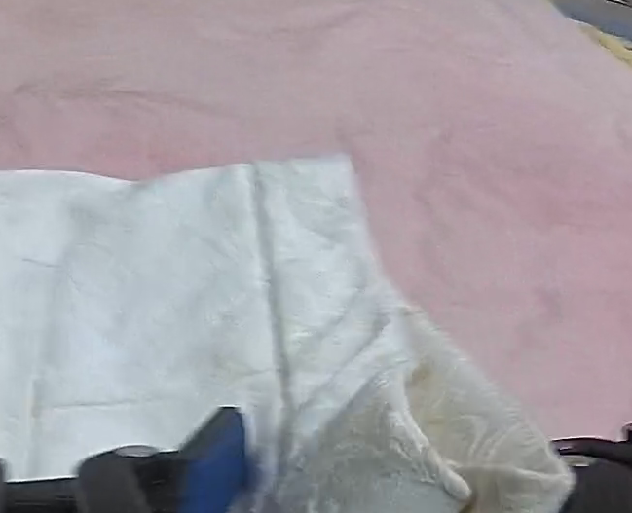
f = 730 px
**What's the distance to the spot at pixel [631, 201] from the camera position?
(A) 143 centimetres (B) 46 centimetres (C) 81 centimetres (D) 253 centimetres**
B

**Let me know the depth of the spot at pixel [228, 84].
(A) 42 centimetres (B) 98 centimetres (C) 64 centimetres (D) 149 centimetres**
A

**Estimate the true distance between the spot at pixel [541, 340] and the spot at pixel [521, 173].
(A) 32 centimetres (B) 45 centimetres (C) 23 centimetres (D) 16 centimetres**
D

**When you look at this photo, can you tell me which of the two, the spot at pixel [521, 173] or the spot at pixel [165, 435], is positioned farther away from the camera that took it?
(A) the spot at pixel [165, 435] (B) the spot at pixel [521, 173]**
B

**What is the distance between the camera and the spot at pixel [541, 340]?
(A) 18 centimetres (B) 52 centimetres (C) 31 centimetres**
C

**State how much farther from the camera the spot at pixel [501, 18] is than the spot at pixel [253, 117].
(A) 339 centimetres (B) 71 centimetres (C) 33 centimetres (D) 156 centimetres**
C

